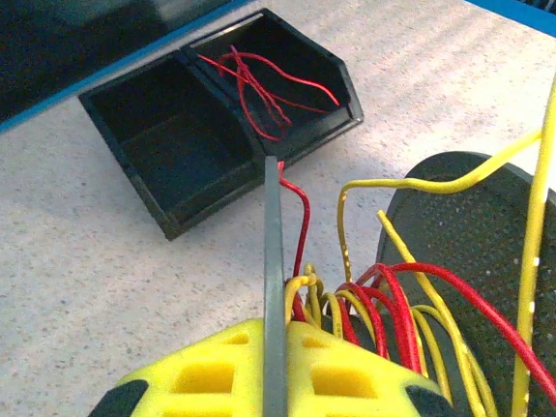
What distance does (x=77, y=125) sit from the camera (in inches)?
18.54

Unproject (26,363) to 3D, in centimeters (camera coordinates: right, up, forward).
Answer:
(-21.5, -13.3, 31.6)

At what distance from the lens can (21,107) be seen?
505 mm

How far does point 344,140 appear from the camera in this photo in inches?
16.97

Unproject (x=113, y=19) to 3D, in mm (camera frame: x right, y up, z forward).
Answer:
(-231, 265, 517)

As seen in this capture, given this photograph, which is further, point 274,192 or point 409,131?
point 409,131

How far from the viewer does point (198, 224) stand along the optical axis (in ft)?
1.25

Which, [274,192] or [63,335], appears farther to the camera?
[63,335]

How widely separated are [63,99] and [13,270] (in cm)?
26.6

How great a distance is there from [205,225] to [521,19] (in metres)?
0.55

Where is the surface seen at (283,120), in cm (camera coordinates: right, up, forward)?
(0.7, 10.5, 44.9)

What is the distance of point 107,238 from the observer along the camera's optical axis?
378mm

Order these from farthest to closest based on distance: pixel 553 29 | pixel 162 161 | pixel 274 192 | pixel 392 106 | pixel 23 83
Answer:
pixel 553 29 → pixel 23 83 → pixel 392 106 → pixel 162 161 → pixel 274 192

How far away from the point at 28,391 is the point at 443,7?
69.5cm

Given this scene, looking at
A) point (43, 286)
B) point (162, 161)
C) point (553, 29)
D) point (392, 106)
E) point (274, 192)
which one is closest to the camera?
point (274, 192)

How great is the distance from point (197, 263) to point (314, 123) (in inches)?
7.17

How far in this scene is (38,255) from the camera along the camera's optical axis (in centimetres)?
37.1

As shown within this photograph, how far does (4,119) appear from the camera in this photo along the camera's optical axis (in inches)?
19.64

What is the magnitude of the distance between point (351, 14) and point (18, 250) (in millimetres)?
542

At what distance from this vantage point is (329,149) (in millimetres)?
426

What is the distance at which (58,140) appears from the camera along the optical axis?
0.46 metres

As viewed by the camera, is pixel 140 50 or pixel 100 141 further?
pixel 140 50

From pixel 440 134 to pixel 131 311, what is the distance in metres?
0.38
